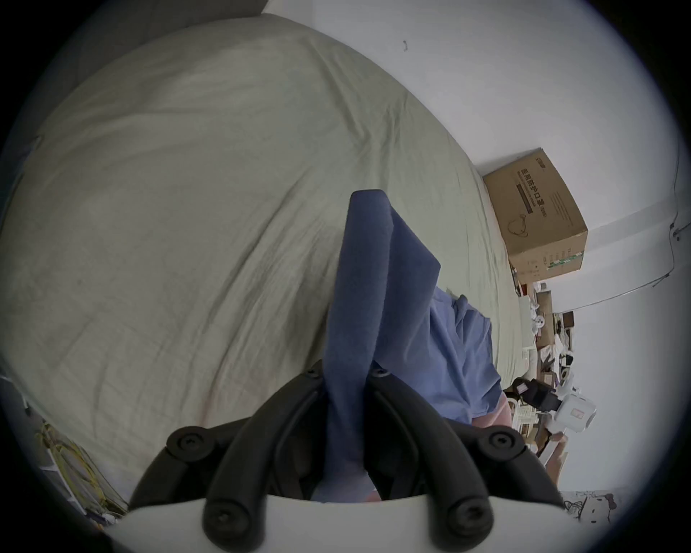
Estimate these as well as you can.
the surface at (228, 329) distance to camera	11.6 cm.
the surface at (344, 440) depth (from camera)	7.7 cm.
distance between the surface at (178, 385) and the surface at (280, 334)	8.0 cm.
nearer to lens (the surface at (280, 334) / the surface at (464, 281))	The surface at (280, 334).
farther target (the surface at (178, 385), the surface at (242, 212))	The surface at (242, 212).
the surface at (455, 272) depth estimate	33.0 cm.
